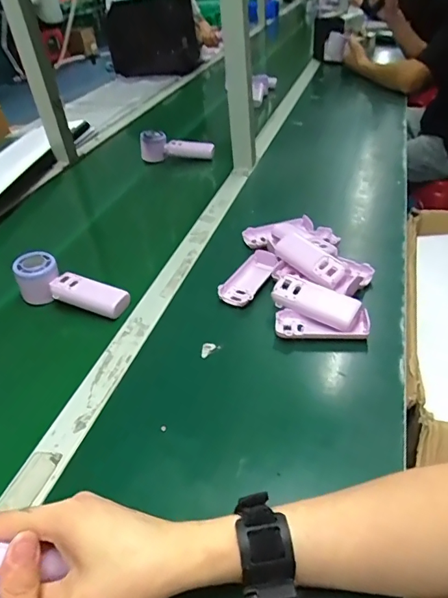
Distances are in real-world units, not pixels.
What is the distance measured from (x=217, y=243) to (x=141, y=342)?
0.204m

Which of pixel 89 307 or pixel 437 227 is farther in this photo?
pixel 437 227

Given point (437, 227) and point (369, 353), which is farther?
point (437, 227)

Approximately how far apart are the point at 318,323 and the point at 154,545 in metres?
0.321

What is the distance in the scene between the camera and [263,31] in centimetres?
251.5

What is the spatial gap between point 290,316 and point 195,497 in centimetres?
24.0

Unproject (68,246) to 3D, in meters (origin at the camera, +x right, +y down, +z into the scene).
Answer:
(-0.413, -0.139, 1.196)

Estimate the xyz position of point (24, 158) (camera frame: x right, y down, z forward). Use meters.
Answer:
(-0.447, -0.315, 1.012)

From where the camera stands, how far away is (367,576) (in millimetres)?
301

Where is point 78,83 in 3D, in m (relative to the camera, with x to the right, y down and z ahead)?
(-0.580, -0.856, 1.790)

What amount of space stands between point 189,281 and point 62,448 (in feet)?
0.899

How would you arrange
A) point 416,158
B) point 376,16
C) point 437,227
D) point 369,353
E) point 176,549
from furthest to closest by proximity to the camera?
point 376,16 > point 416,158 > point 437,227 > point 369,353 > point 176,549

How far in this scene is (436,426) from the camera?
0.434 metres

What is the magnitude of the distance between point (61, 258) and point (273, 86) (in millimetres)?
806

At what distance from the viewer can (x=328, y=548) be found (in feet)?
0.981

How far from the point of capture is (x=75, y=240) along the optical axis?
119.6 cm

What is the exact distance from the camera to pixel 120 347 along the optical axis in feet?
1.801

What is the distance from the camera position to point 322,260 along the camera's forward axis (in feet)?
1.897

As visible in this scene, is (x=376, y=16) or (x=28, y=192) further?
(x=376, y=16)

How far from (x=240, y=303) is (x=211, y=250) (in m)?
0.121

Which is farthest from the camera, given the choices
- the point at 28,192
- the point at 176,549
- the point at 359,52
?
the point at 359,52

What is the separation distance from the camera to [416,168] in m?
1.331

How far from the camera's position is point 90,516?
292 millimetres
